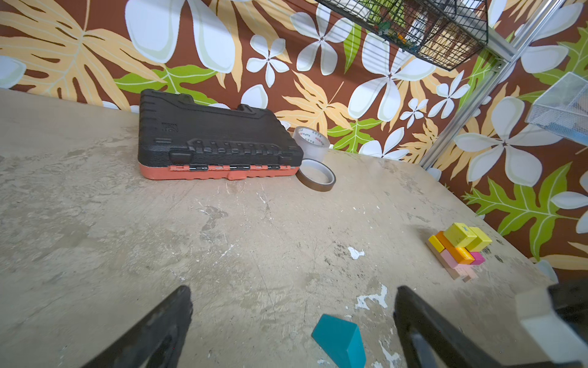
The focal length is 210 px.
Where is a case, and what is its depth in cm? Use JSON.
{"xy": [216, 139], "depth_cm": 32.5}
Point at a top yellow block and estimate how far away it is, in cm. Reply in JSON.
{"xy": [458, 234], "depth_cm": 35.7}
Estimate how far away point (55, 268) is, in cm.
18.6
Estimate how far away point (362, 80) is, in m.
0.557
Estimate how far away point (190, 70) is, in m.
0.429
